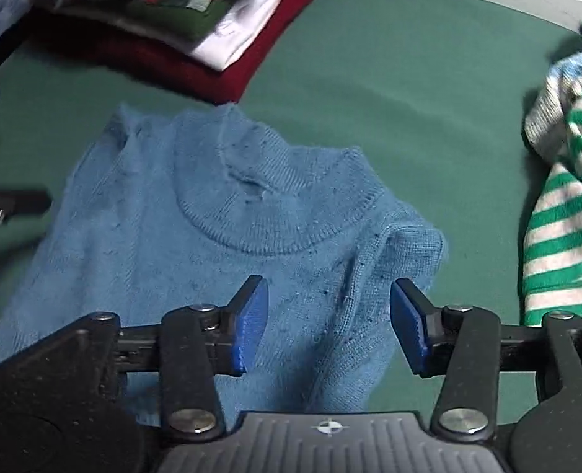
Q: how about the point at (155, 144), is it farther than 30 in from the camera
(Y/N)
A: N
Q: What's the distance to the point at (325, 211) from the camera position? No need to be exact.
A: around 11 in
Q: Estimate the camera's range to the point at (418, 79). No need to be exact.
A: around 14 in
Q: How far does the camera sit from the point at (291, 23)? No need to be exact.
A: around 15 in
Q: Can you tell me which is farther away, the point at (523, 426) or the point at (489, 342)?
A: the point at (489, 342)
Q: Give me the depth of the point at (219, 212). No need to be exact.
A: around 12 in
